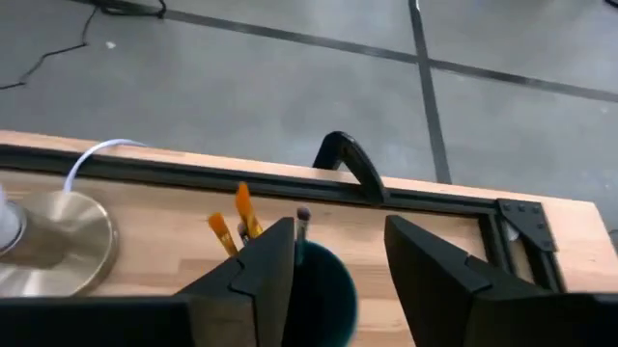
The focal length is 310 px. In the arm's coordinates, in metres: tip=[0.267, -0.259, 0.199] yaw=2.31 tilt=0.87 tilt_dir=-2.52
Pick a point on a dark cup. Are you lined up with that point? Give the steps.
Dark cup: pixel (321, 322)
Where the gripper would land, going straight down: (304, 286)
Error right in the image ≈ 0.012 m
Error up in the image ≈ -0.024 m
Image right, in the arm's axes = (cos(yaw), sin(yaw)) = (cos(2.31), sin(2.31)) = (-0.674, 0.739)
Image up, in the arm's axes = (-sin(yaw), cos(yaw)) = (-0.739, -0.674)
Move = error right · image right + error up · image up = 0.012 · (-0.674, 0.739) + (-0.024) · (-0.739, -0.674) = (0.010, 0.025) m
Target = tip + move = (0.267, -0.259) + (0.010, 0.025) = (0.277, -0.234) m
Length of the move = √(0.010² + 0.025²) = 0.027 m
Lined up (within 0.02 m)? 0.027 ≥ 0.02, so no
